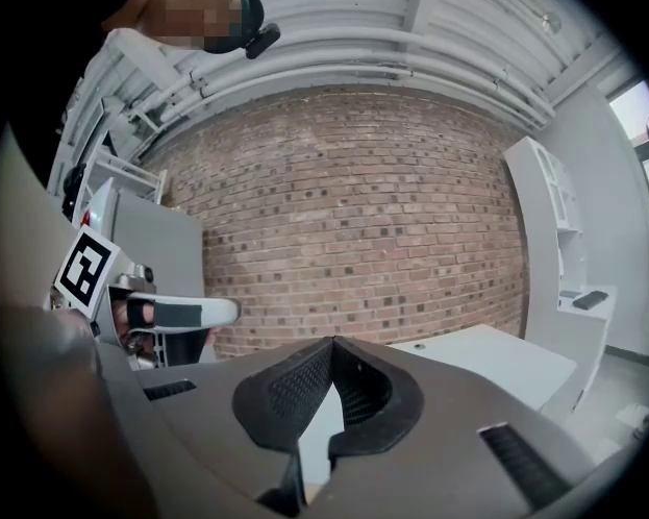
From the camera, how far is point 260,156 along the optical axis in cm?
83.2

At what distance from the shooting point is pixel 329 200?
0.779 metres

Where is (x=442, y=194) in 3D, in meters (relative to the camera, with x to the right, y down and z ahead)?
(0.661, -0.374, 0.725)

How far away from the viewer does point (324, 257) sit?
0.769 meters

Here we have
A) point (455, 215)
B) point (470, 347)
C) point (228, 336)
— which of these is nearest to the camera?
point (470, 347)

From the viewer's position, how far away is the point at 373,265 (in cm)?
74.6

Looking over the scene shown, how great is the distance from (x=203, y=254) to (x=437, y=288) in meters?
1.345

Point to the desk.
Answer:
(494, 361)

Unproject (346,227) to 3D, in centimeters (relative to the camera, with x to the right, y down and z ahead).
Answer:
(10.8, -15.8, 76.5)

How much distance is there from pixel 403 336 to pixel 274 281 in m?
0.728

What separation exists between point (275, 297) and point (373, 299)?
1.624 feet

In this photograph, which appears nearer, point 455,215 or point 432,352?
point 432,352

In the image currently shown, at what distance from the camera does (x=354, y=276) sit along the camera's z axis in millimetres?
752

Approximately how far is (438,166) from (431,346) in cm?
100.2

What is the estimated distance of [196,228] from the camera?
28.37 inches

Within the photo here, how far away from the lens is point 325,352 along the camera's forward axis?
0.093m

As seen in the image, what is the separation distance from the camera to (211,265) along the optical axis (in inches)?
32.57

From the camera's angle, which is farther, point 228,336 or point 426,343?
point 228,336
